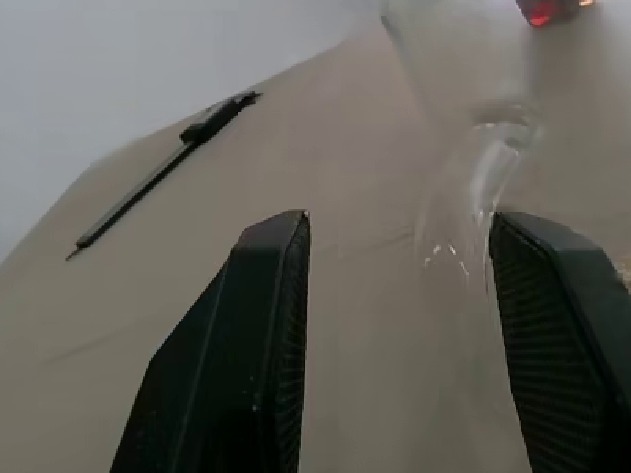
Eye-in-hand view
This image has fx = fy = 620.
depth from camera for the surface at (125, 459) 6 centimetres.
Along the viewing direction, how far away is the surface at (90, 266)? 40 centimetres.
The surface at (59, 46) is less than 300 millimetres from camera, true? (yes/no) No.
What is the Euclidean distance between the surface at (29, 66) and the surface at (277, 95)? 41 centimetres.
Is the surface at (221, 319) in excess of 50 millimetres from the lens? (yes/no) Yes.
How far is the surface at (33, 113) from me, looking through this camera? 79 centimetres.
